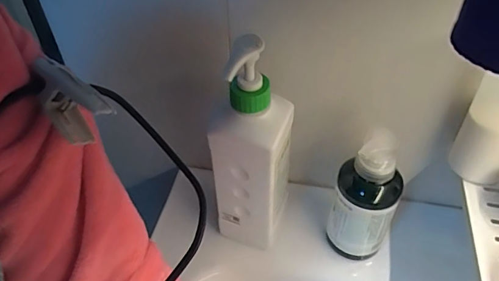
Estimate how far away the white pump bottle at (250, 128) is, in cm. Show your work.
Edge pixels: (258, 36), (241, 242)
True span ≈ 23.0 cm
Span in the image = √((258 - 241)² + (242 - 36)²) = 207 px
Focal length ≈ 420 px
Depth = focal length · true span / span in the image = 420 · 23.0 / 207 = 46.7 cm
